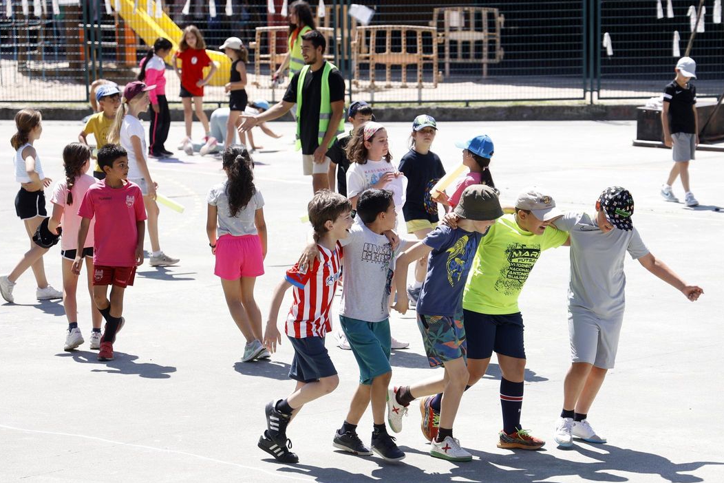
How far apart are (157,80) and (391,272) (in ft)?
71.3

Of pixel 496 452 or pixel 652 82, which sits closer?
pixel 496 452

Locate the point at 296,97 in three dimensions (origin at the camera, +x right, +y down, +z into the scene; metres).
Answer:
(-0.58, -1.29, 21.32)

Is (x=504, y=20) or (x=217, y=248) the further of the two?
(x=504, y=20)

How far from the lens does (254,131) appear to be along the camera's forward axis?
39.5 m

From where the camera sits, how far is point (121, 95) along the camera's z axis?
66.4ft

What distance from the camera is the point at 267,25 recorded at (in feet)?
168

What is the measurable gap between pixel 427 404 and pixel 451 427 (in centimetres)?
57

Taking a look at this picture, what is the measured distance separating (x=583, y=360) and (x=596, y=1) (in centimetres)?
3341

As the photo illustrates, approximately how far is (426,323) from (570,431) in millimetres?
1005

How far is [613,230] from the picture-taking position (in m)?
12.1

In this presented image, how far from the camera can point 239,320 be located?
15.5 metres

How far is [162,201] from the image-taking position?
68.2 feet

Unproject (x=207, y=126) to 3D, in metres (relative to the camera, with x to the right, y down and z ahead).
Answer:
(-2.33, -1.73, 36.01)

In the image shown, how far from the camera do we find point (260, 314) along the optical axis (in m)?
15.7

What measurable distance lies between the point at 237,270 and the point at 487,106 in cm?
2719

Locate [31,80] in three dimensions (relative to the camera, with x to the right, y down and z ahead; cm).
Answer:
(-644, -314, 4640)

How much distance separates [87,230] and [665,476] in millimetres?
5577

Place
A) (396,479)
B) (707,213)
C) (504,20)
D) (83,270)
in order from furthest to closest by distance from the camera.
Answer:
1. (504,20)
2. (707,213)
3. (83,270)
4. (396,479)

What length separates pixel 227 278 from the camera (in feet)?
50.9

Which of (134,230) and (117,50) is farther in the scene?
(117,50)

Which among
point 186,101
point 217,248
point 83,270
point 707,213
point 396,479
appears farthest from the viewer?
point 186,101

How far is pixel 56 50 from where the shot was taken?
44.7 meters
